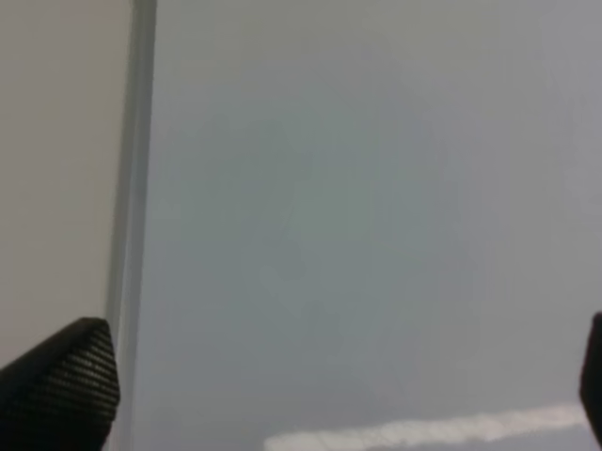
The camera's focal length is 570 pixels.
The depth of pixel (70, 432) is 11 centimeters.
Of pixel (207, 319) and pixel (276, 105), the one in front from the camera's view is pixel (207, 319).
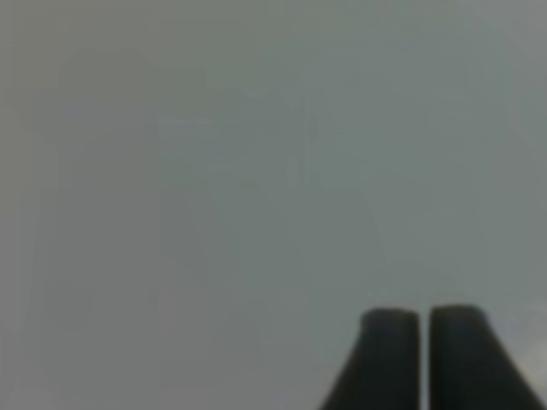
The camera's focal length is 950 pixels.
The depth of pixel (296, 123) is 40 centimeters.
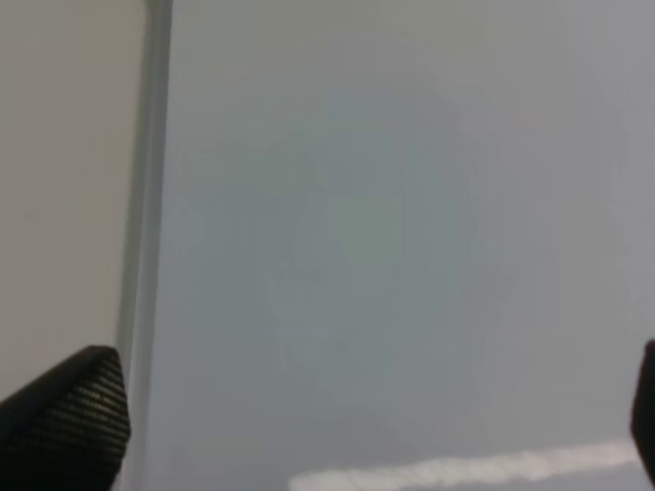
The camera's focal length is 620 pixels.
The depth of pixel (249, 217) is 43 centimeters.
